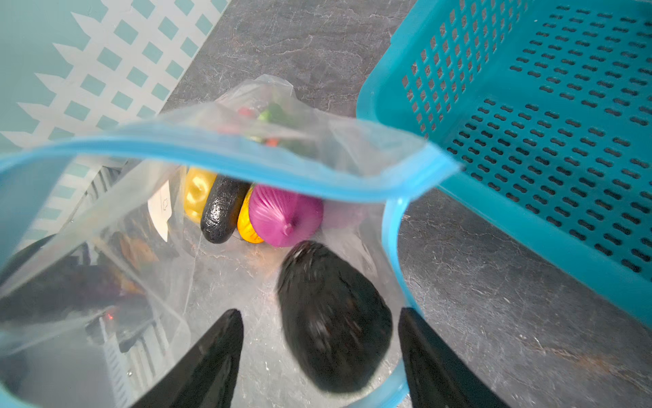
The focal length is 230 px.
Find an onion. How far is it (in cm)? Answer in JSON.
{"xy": [286, 214], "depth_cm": 21.0}
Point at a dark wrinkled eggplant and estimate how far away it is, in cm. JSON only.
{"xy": [218, 224], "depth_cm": 26.1}
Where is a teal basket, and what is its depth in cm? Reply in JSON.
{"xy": [519, 81], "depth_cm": 21.0}
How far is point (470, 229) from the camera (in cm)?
20.2
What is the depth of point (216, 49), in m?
0.453
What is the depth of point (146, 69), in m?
0.507
